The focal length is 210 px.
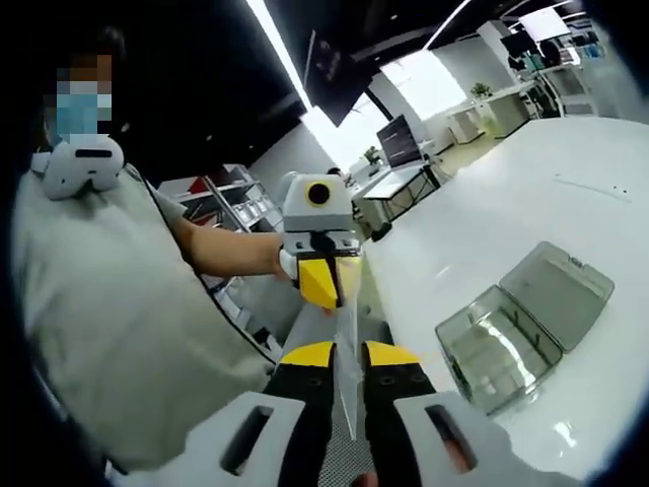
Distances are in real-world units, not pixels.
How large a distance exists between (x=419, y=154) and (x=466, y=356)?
0.83 m

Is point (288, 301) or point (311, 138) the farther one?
point (311, 138)

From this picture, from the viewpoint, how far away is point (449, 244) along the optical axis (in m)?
0.49

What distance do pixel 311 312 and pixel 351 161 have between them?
4.32 m

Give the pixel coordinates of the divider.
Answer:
(348,350)

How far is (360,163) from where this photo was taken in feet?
8.86

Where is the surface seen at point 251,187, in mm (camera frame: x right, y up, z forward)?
(-1309, 871, 2856)

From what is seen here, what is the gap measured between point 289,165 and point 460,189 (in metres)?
4.32

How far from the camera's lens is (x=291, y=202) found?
0.727 feet

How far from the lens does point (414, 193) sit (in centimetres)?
134.7

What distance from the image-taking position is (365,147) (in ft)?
13.42

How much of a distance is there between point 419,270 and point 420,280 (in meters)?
0.04

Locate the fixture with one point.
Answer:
(522, 320)

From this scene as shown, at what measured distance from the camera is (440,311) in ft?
1.14

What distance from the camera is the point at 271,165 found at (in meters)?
4.40

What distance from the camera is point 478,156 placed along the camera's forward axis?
274.7cm

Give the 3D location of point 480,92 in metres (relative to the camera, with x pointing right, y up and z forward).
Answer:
(2.737, 3.035, 2.709)

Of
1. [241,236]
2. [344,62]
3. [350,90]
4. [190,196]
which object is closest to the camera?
[241,236]

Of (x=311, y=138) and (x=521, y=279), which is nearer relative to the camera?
(x=521, y=279)
